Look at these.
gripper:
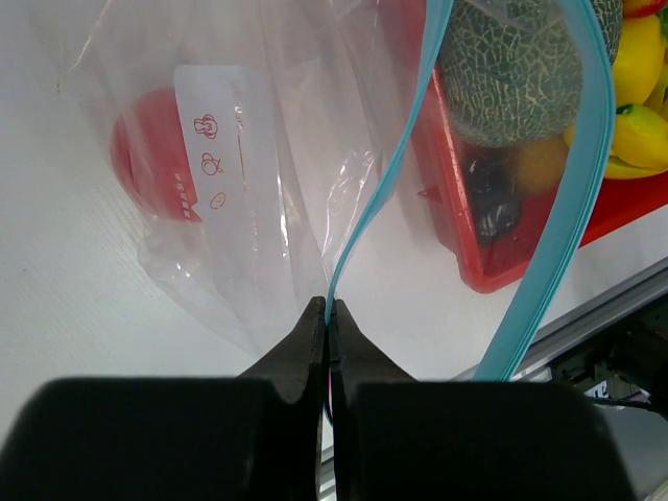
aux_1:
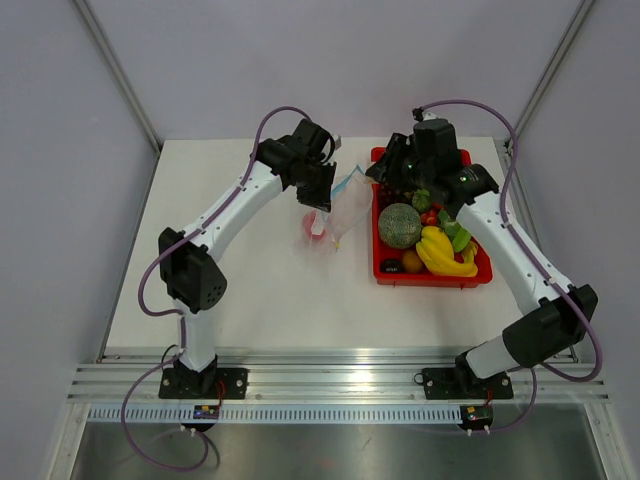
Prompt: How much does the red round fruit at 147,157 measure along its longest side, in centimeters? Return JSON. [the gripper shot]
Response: {"estimate_cm": 8.1}

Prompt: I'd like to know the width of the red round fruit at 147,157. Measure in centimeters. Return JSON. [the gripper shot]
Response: {"estimate_cm": 5.1}

